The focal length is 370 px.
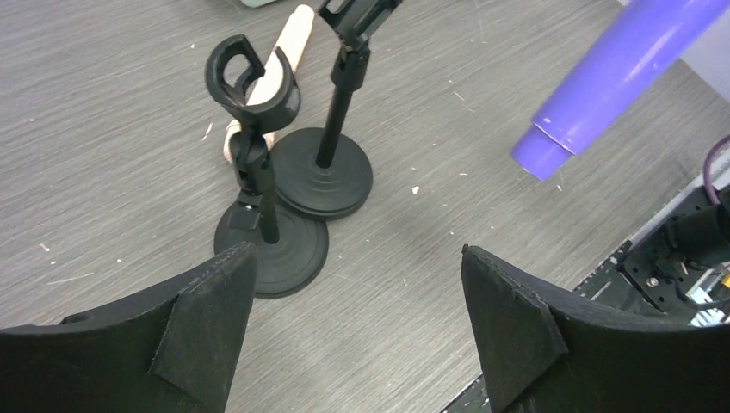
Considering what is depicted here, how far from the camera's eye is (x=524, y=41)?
0.539 meters

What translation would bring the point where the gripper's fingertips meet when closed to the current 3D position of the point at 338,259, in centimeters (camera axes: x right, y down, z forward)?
(-2.4, 3.4, 23.3)

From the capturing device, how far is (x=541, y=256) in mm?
419

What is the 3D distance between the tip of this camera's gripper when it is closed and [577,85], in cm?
13.3

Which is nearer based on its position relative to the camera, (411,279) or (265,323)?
(265,323)

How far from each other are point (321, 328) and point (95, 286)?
0.691 ft

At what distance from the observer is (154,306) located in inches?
3.22

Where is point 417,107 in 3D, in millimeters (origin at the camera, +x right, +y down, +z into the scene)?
(67, -128, 467)

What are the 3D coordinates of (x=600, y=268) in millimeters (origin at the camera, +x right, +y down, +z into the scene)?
(272, 68, 425)

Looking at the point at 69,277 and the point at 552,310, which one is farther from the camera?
the point at 69,277

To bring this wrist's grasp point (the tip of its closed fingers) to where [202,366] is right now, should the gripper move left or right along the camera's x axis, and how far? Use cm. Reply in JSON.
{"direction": "left", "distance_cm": 4.1}

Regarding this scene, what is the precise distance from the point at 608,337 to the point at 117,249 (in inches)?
15.83

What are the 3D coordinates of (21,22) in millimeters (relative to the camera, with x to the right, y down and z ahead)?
(-393, -214, 424)

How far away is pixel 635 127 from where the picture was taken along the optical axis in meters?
0.514

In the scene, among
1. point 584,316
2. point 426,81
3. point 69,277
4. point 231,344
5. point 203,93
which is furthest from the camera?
point 426,81

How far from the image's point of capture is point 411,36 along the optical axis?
509 millimetres

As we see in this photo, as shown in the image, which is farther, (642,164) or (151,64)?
(642,164)

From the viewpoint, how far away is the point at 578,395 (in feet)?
0.229

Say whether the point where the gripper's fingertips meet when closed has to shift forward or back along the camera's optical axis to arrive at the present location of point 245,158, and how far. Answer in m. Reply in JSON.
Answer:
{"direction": "forward", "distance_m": 0.053}

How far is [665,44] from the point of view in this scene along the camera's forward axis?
15.8 centimetres

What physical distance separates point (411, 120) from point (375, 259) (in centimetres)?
18.1

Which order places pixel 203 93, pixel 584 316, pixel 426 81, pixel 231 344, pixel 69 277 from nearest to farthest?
pixel 584 316 < pixel 231 344 < pixel 69 277 < pixel 203 93 < pixel 426 81

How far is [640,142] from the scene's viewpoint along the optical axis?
506 mm

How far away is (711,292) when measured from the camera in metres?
0.436

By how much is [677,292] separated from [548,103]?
15.15 inches

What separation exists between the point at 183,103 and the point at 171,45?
87 mm

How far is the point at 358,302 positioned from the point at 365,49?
0.761 ft
